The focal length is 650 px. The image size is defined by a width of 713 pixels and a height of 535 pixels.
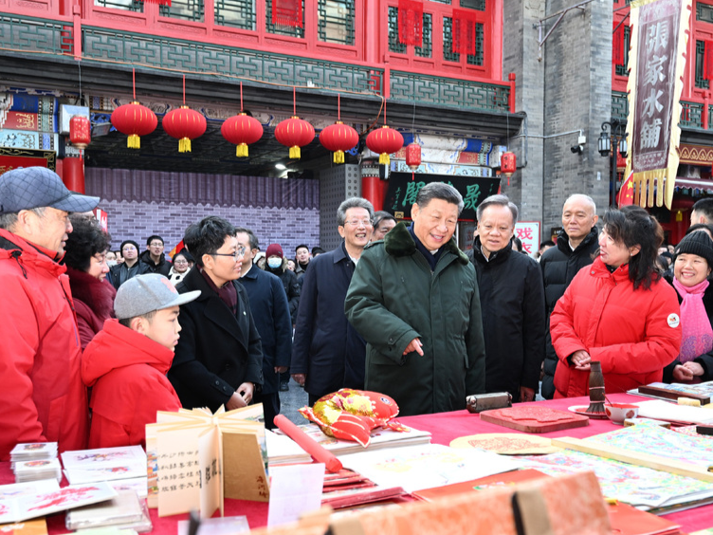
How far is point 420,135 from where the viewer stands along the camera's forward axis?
1045cm

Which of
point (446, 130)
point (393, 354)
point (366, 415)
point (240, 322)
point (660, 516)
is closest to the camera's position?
point (660, 516)

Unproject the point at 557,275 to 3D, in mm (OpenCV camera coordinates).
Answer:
(1286, 52, 4098)

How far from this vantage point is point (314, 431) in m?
2.05

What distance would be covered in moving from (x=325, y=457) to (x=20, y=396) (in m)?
1.06

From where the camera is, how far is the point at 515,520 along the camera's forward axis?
2.50ft

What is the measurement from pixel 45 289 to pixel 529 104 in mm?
9839

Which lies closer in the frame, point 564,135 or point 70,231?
point 70,231

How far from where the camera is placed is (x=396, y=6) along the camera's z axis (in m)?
10.2

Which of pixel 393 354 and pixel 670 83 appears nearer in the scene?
pixel 393 354

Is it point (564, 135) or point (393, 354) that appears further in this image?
point (564, 135)

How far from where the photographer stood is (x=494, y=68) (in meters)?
10.9

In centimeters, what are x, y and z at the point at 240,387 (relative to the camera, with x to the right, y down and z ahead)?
(-55, 58, 318)

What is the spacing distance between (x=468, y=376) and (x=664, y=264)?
2.23 metres

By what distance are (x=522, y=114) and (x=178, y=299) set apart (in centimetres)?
942

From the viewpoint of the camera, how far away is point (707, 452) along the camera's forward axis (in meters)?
1.74

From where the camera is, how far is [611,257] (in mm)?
2892

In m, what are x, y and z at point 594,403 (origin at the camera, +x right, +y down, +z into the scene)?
(0.88, 0.50, 2.34)

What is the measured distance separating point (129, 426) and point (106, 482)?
19.6 inches

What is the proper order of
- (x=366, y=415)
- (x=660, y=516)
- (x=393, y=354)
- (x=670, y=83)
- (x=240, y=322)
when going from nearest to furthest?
(x=660, y=516), (x=366, y=415), (x=393, y=354), (x=240, y=322), (x=670, y=83)

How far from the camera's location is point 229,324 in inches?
122

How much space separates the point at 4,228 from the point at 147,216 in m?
9.37

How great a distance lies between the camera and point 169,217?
11.5m
